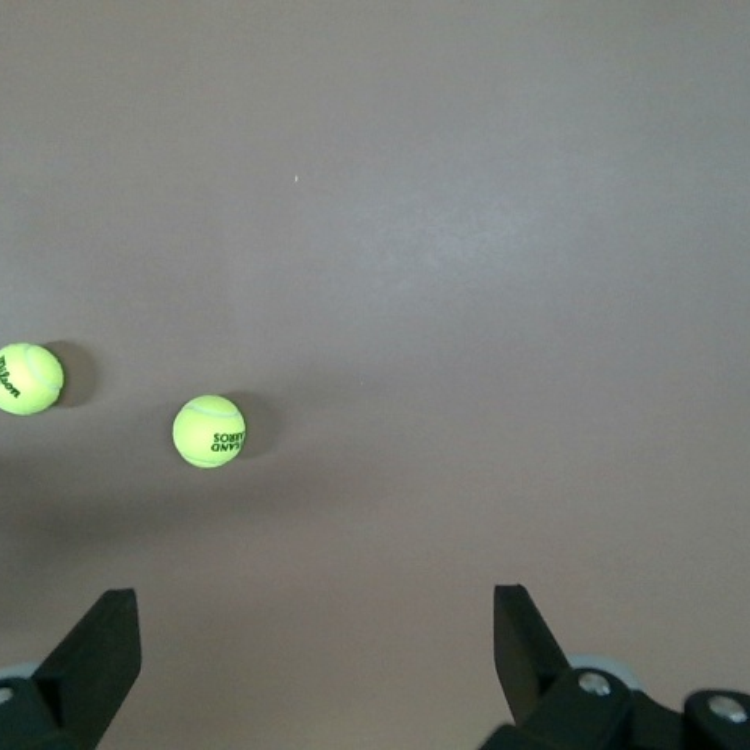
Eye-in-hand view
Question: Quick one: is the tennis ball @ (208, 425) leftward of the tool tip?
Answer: yes

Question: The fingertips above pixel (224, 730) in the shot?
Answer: yes

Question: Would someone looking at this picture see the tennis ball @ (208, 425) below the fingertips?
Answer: no

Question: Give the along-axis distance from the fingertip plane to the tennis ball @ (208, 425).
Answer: 16in

